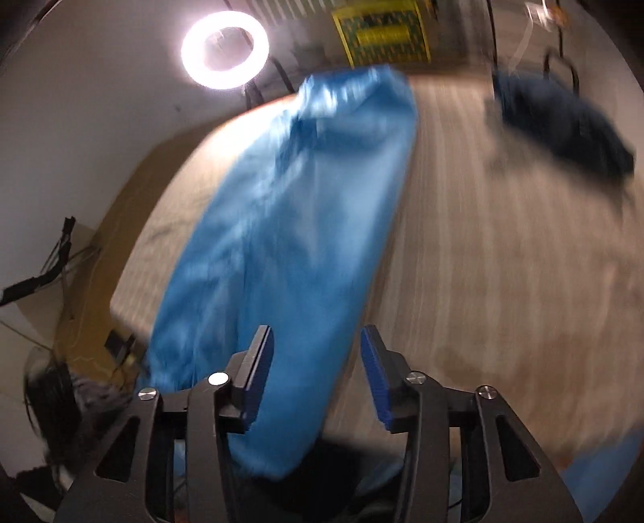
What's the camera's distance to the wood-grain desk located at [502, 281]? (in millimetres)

170 millimetres, roughly.

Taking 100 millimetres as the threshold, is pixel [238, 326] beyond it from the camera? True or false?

True

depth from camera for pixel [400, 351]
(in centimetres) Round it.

About 18 centimetres.

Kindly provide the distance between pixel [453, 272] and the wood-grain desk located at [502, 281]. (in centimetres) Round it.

They're about 5 centimetres apart.

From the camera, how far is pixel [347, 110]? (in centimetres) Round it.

Looks like 34 centimetres.

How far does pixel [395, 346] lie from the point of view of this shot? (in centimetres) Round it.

Around 18 centimetres.

